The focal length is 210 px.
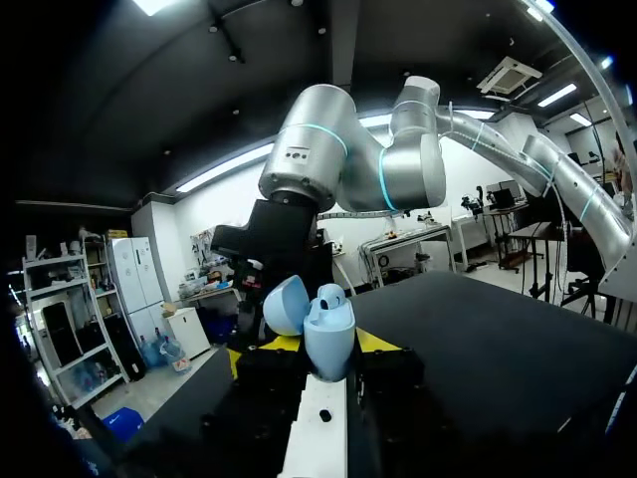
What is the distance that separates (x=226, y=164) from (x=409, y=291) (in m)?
3.044

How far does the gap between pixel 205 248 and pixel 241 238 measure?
3679mm

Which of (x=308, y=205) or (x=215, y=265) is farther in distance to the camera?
(x=215, y=265)

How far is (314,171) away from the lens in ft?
0.670

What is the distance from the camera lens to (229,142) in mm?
2686

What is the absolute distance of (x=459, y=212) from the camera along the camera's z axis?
2.919 metres

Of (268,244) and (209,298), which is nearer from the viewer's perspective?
(268,244)

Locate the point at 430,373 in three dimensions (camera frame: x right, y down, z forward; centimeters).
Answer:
(12.3, 15.6, 21.2)

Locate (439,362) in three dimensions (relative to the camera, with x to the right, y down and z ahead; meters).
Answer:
(0.142, 0.150, 0.225)

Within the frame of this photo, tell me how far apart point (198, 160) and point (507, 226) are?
5174 mm

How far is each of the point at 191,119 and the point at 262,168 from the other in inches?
59.17

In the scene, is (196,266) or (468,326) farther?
(196,266)

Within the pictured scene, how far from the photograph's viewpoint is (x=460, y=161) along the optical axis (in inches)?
114.19

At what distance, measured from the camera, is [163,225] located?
2.864 metres

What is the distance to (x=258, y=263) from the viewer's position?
0.190 meters

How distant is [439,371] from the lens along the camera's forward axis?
0.684 feet

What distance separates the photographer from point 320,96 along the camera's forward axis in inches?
9.08

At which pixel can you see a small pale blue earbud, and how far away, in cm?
(332, 297), 10.9 cm

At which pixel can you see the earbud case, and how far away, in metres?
(329,344), 0.088 metres
